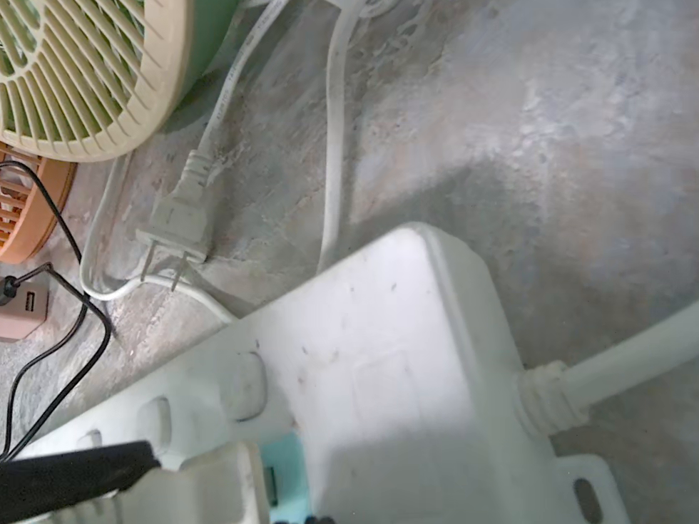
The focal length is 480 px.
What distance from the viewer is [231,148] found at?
0.211m

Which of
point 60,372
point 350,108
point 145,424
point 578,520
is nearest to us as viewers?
point 578,520

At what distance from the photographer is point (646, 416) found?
0.341ft

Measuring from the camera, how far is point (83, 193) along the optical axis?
12.13 inches

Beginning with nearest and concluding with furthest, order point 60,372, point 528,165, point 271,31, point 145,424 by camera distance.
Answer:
1. point 528,165
2. point 145,424
3. point 271,31
4. point 60,372

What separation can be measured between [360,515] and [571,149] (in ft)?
0.304

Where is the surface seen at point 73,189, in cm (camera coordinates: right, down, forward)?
(-19.7, -4.8, 32.1)

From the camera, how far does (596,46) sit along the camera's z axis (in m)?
0.126

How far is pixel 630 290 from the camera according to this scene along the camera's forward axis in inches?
4.30

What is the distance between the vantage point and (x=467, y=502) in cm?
8.7

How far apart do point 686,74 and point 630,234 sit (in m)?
0.034

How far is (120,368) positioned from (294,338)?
5.93 inches

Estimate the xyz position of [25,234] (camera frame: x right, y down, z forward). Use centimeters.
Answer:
(-22.9, -1.8, 31.3)

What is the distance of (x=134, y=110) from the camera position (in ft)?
0.619

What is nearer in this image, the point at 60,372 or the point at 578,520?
the point at 578,520

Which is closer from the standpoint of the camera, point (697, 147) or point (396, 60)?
point (697, 147)

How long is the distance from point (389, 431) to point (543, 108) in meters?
0.086

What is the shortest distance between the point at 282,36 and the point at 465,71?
0.096 m

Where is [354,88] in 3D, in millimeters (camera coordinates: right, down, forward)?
(1, -57, 172)

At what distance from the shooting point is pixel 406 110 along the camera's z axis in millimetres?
156

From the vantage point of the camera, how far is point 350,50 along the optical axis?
178 mm

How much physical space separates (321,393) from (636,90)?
96 mm

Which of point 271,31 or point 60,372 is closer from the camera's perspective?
point 271,31
